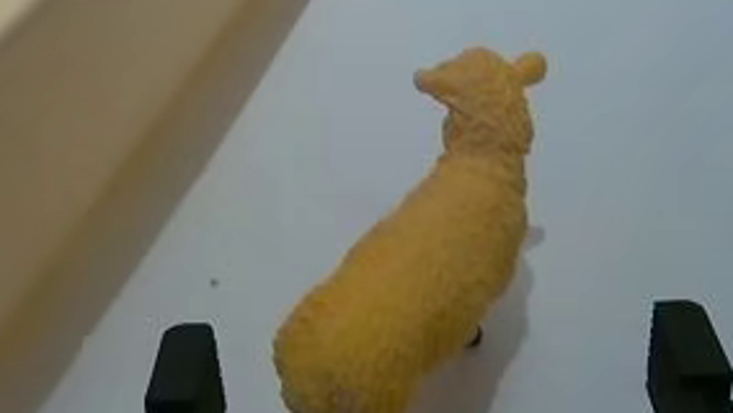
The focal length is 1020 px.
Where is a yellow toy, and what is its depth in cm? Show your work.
Location: (409, 269)
Edges: (350, 250), (481, 322)
Apparent size = √((481 − 350)² + (322 − 250)²) = 149 px
Real size ≈ 2.8 cm
Depth = focal length × real size ÷ apparent size = 1020 × 2.8 ÷ 149 = 19.2 cm
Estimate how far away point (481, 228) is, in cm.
19.2
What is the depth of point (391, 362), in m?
0.175
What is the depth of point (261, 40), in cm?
31.0
